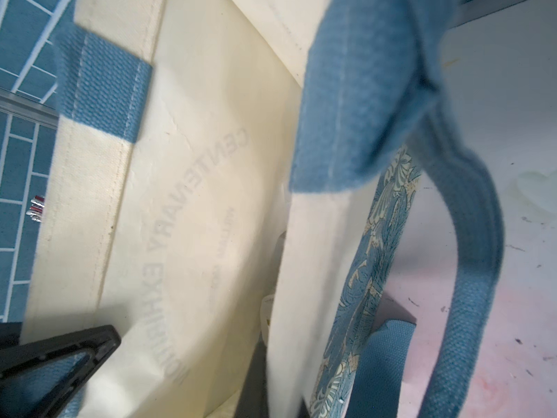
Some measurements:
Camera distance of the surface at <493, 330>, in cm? roughly 19.5 cm
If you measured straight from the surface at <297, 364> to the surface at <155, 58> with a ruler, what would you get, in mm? roughly 136 mm
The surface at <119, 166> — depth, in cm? roughly 11.4 cm
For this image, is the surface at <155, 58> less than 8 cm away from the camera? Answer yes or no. no
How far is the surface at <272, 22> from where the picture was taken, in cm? roughly 13.6 cm
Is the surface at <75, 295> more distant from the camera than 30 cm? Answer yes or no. no
